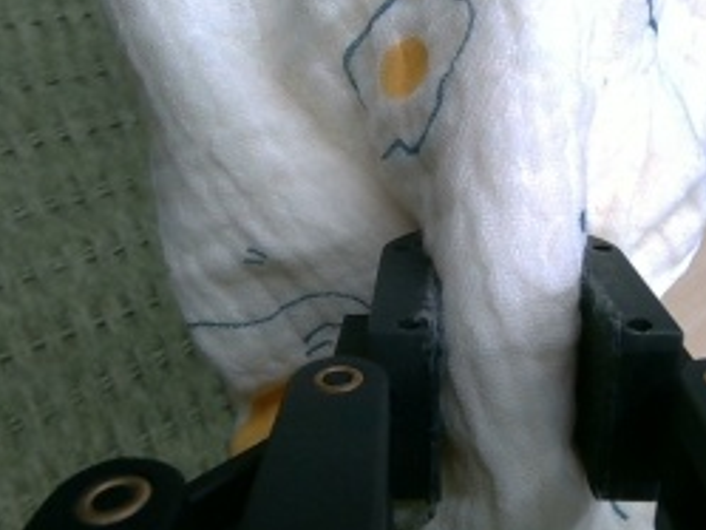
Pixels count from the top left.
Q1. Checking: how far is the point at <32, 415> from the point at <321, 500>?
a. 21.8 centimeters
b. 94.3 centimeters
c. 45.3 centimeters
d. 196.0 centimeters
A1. a

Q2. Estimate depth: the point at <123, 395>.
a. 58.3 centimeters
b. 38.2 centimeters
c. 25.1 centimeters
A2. c

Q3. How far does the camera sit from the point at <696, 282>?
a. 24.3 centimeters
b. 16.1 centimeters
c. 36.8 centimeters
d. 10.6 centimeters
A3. c

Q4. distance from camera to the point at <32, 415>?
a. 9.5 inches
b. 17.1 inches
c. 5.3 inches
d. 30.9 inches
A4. a

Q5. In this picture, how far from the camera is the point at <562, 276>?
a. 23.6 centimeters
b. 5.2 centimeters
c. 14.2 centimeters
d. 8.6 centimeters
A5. d

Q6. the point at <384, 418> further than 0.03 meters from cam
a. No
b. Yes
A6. b

